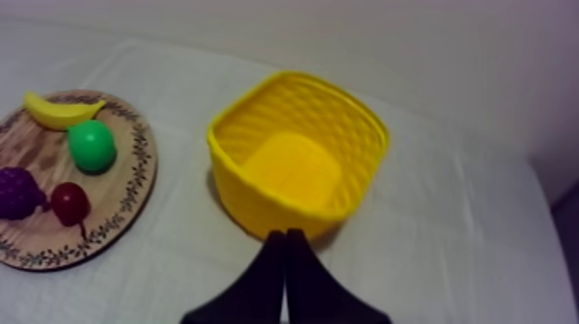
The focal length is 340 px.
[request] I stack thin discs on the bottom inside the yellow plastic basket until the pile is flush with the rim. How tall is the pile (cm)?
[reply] Approx. 10.4 cm
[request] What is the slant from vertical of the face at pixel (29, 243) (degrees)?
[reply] Approx. 81 deg
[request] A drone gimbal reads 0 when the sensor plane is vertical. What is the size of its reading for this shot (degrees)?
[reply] Approx. 48 deg
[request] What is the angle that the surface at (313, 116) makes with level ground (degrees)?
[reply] Approx. 84 deg
